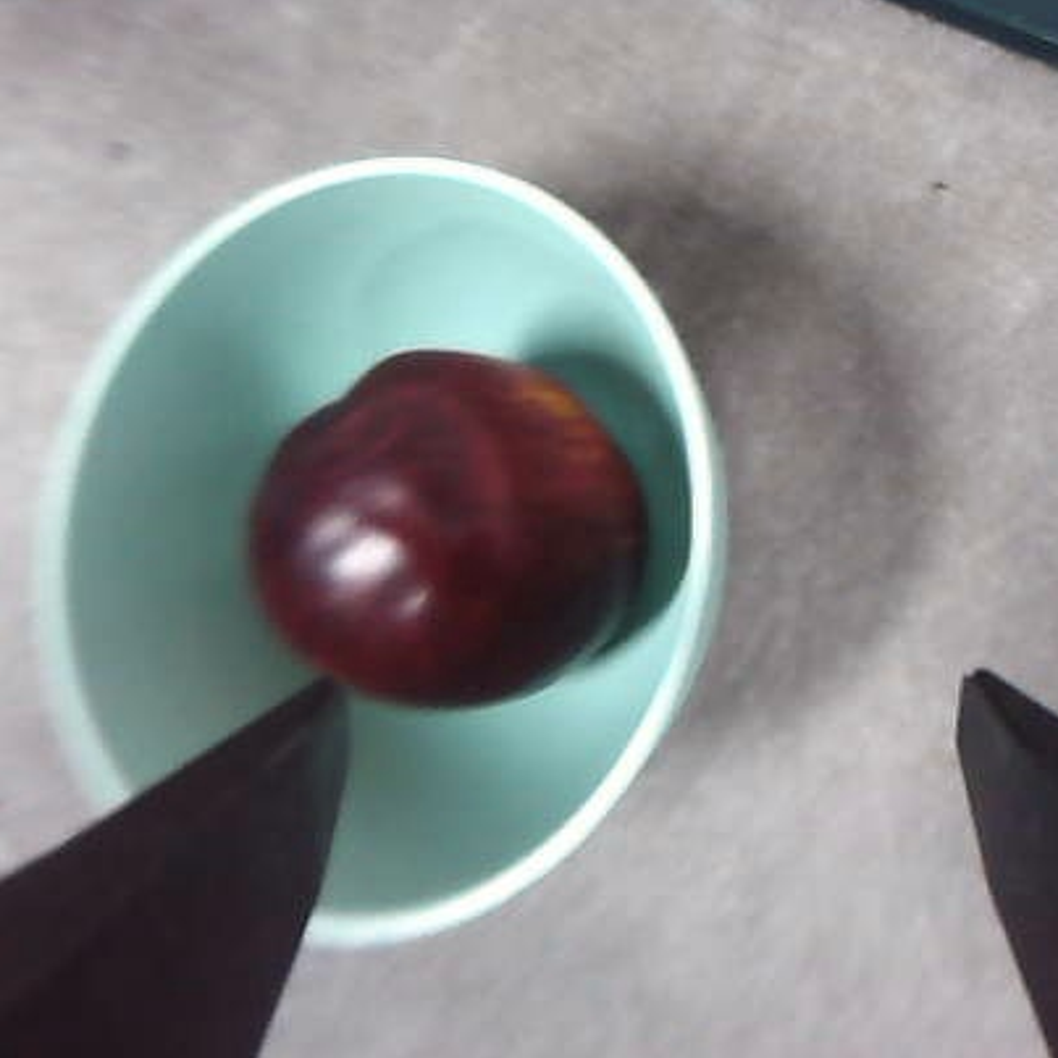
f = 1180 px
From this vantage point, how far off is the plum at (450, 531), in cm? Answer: 17.1
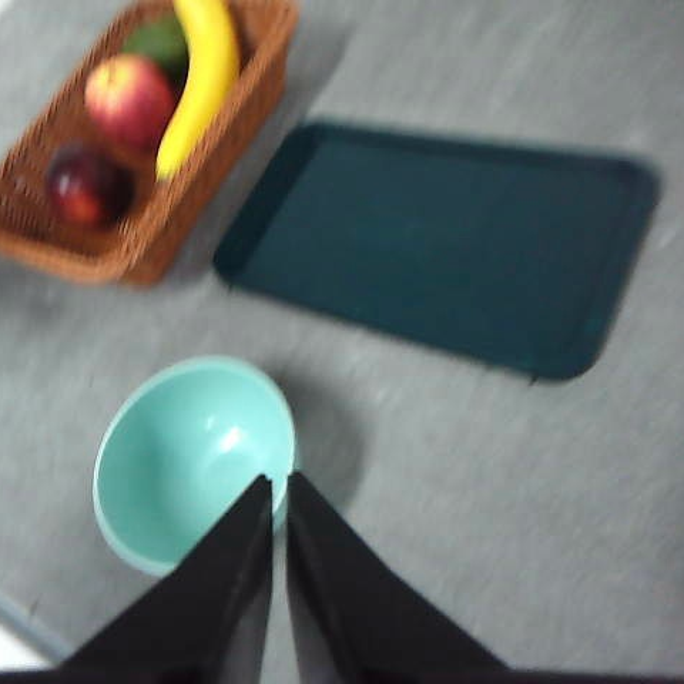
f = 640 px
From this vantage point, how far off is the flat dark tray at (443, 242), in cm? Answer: 42.0
